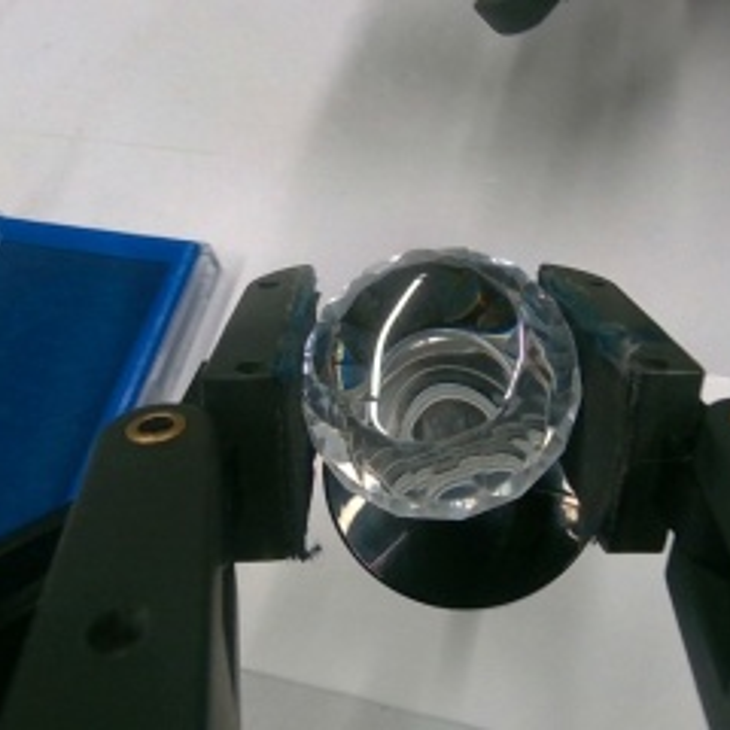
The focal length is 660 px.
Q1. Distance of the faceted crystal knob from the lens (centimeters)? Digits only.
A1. 9.0

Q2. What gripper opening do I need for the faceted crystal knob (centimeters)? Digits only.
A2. 3.7

